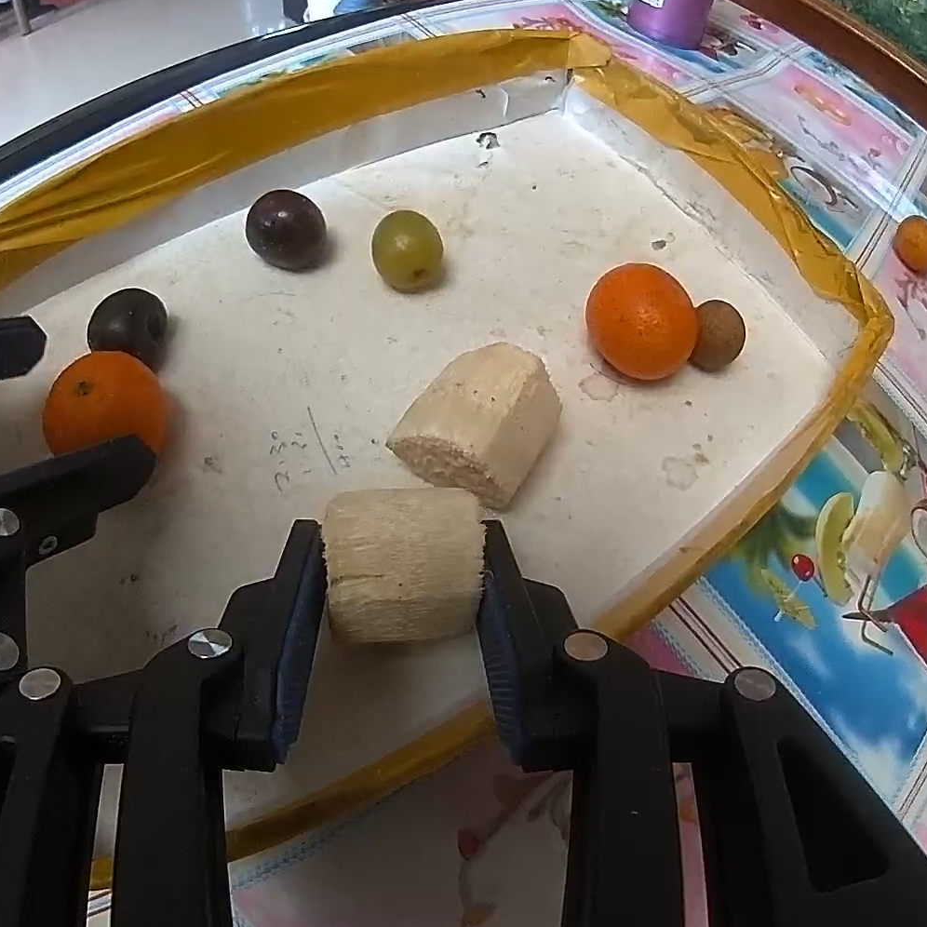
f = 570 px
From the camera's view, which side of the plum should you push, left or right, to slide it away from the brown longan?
Right
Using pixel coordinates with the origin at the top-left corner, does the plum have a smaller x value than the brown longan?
Yes
